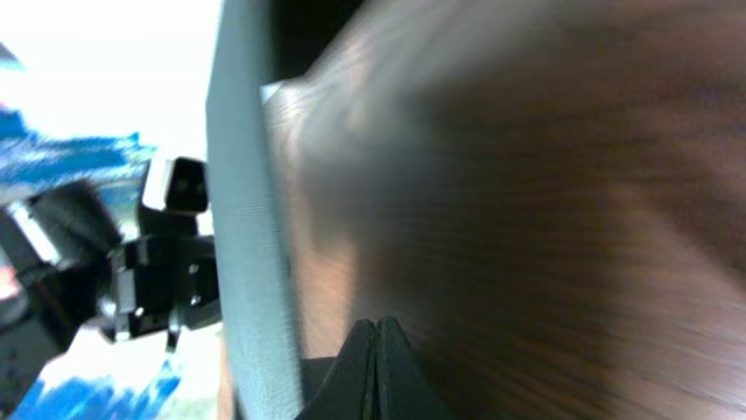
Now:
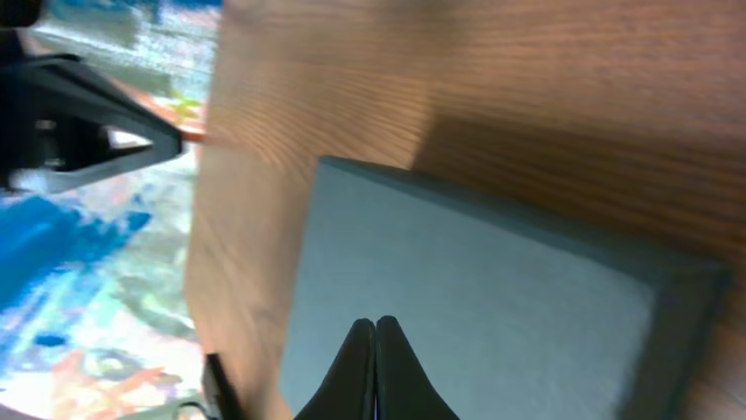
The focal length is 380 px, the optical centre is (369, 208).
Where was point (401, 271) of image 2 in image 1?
out of view
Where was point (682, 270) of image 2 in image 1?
out of view
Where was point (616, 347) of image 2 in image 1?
out of view
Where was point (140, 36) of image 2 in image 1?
hidden
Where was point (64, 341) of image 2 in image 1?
out of view
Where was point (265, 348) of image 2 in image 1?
out of view
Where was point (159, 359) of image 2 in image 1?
out of view
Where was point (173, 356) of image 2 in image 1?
out of view
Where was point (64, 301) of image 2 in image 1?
out of view
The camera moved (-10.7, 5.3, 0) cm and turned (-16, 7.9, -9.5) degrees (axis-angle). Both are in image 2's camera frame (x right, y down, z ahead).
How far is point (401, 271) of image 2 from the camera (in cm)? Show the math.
Same point in image 1: out of view, so can't triangulate
Estimated depth ≈ 18.1 cm
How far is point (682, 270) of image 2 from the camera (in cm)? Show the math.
Same point in image 1: out of view, so can't triangulate
Estimated depth ≈ 11.6 cm
